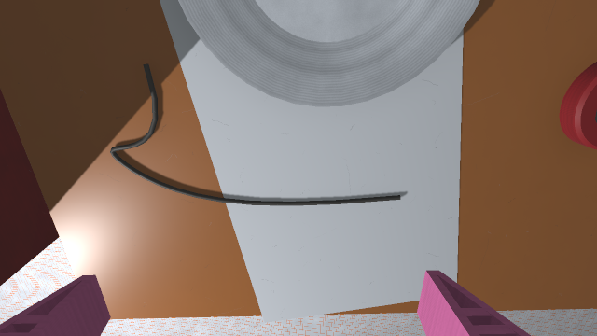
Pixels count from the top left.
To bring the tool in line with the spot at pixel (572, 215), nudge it right.
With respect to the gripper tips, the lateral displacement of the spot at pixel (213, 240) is 9 cm to the left.
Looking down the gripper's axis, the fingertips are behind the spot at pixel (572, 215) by 22 cm.
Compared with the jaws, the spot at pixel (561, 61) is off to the right.
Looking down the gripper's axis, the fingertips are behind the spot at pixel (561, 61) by 23 cm.
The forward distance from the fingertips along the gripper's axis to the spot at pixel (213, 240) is 23 cm.
